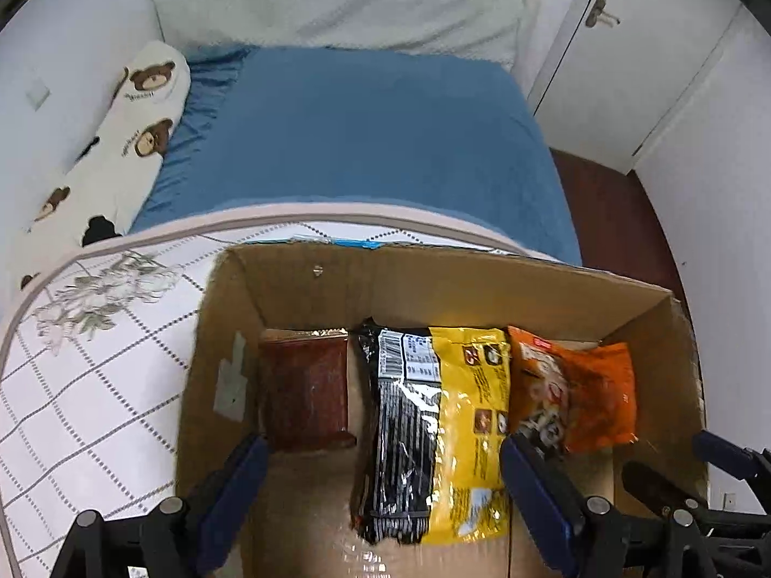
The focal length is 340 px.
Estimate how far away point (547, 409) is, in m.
0.209
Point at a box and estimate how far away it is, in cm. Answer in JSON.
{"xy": [228, 323], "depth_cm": 17.1}
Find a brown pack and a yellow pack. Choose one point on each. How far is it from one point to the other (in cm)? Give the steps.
Brown pack: at (307, 388), depth ≈ 22.3 cm
Yellow pack: at (469, 426), depth ≈ 20.5 cm
Difference in the image plane ≈ 10.9 cm
Depth difference = 22.3 - 20.5 = 1.8 cm
Total distance = sqrt(difference in the image plane^2 + depth difference^2) = sqrt(10.9^2 + 1.8^2) = 11.0 cm
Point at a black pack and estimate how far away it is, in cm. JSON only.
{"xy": [402, 437], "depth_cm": 19.7}
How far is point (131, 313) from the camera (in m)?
0.219
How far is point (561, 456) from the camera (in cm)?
22.7
